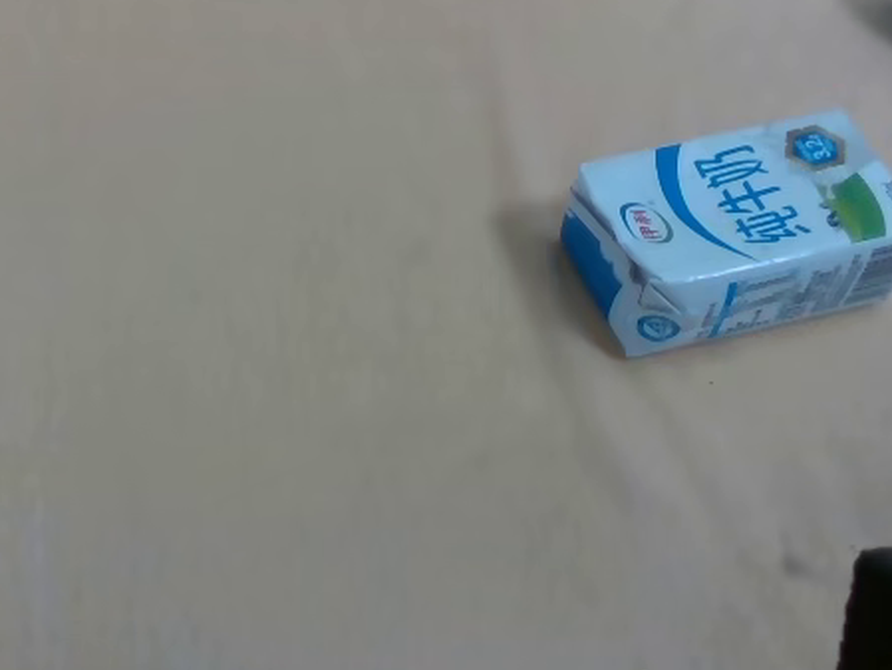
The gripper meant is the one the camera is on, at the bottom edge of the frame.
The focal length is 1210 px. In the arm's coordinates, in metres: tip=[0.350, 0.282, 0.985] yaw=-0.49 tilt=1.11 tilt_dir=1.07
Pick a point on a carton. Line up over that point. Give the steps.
Carton: at (742, 233)
Spot straight below the gripper: below the image
Gap right in the image ~ 0.144 m
Gap up in the image ~ 0.248 m
Image right, in the arm's axes = (cos(yaw), sin(yaw)) = (cos(-0.49), sin(-0.49)) = (0.882, -0.471)
Image up, in the arm's axes = (-sin(yaw), cos(yaw)) = (0.471, 0.882)
Move = gap right * image right + gap up * image up = 0.144 * (0.882, -0.471) + 0.248 * (0.471, 0.882) = (0.244, 0.151) m
New position = tip + move = (0.350, 0.282) + (0.244, 0.151) = (0.594, 0.433) m
Length of the move = sqrt(0.244**2 + 0.151**2) = 0.287 m
Already lined up (within 0.02 m)? 0.287 >= 0.02, so no
